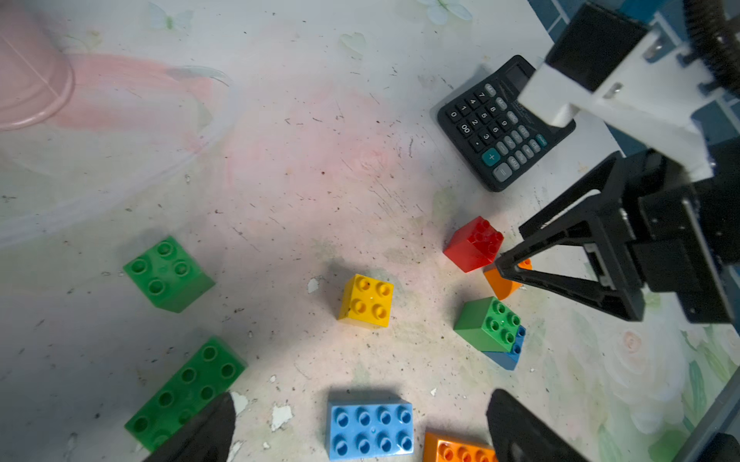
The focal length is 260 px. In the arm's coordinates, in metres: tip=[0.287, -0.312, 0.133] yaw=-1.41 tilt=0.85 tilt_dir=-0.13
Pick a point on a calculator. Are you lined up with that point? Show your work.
Calculator: at (496, 128)
Spot straight below the gripper: (315, 367)
Offset right in the picture ≈ 0.201 m
Offset up in the picture ≈ 0.244 m
Picture right, in the arm's axes = (cos(yaw), sin(yaw)) = (cos(-1.41), sin(-1.41)) = (0.160, -0.987)
Picture up, in the arm's axes = (-sin(yaw), cos(yaw)) = (0.987, 0.160)
Move = offset right * picture right + offset up * picture up = 0.201 * (0.160, -0.987) + 0.244 * (0.987, 0.160) = (0.273, -0.159) m
Goal = tip + move = (0.287, -0.312) + (0.273, -0.159) = (0.560, -0.471) m
Distance to move = sqrt(0.273^2 + (-0.159)^2) = 0.316 m
Lined up (within 0.02 m)? 0.316 >= 0.02, so no
